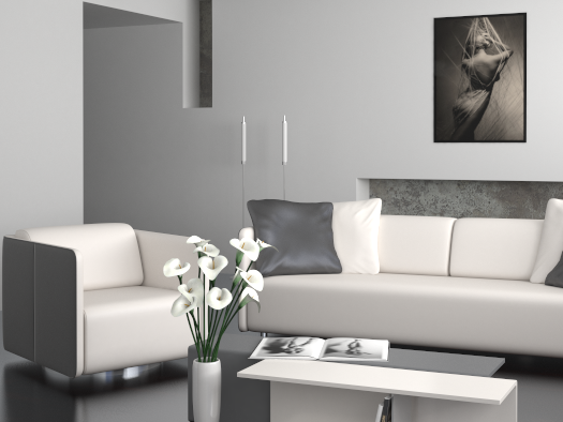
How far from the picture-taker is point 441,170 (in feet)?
24.7

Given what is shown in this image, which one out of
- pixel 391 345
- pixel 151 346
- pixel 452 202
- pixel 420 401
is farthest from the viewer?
pixel 452 202

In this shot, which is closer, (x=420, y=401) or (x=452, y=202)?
(x=420, y=401)

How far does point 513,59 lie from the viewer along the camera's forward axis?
7183 mm

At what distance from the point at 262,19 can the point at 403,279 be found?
3532 mm

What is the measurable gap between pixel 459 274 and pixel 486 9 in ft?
8.63

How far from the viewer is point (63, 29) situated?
7120mm

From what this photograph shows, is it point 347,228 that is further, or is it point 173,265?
point 347,228

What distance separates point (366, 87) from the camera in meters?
7.76

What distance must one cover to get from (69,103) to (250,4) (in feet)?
6.37

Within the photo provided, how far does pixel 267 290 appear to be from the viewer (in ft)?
18.0

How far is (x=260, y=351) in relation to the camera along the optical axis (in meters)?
3.82

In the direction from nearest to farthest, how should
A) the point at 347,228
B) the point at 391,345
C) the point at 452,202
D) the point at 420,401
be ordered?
the point at 420,401 < the point at 391,345 < the point at 347,228 < the point at 452,202

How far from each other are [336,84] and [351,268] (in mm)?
2585

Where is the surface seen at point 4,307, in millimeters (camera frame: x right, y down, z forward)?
(-1472, 512, 5140)

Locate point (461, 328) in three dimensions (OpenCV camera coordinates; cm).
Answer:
(96, 62, 502)

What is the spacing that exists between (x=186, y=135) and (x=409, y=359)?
5.24 m

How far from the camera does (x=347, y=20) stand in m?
7.80

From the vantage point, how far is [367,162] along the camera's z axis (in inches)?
307

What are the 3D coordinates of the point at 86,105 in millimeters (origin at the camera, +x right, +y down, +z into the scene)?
(-1870, -1018, 9098)

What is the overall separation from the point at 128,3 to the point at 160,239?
3.25 meters

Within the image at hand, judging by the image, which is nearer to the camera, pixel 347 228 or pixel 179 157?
pixel 347 228

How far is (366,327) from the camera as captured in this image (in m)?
5.25
